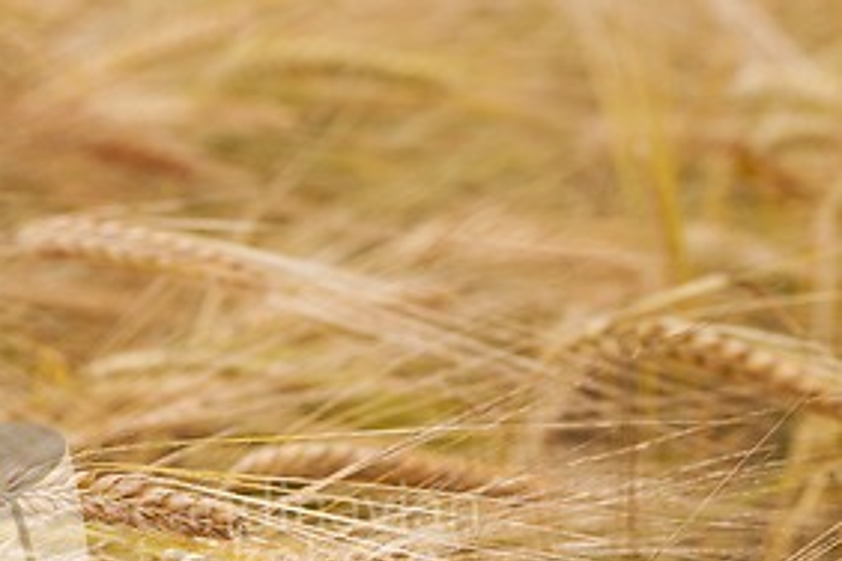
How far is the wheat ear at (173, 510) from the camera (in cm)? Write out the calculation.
Opposite edges: (80, 492), (246, 520)
Real span ~ 3.7 cm
Apparent span = sqrt((246 - 80)**2 + (520 - 492)**2) = 168 px
Focal length ~ 13320 px
Depth = focal length * real span / apparent span = 13320 * 3.7 / 168 = 293.4 cm
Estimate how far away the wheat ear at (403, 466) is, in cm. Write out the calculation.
Opposite edges: (241, 458), (534, 483)
Real span ~ 6.6 cm
Apparent span = sqrt((534 - 241)**2 + (483 - 458)**2) = 294 px
Depth = focal length * real span / apparent span = 13320 * 6.6 / 294 = 299.0 cm
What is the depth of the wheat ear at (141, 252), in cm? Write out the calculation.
Opposite edges: (17, 232), (267, 271)
Real span ~ 6.0 cm
Apparent span = sqrt((267 - 17)**2 + (271 - 232)**2) = 253 px
Depth = focal length * real span / apparent span = 13320 * 6.0 / 253 = 315.9 cm
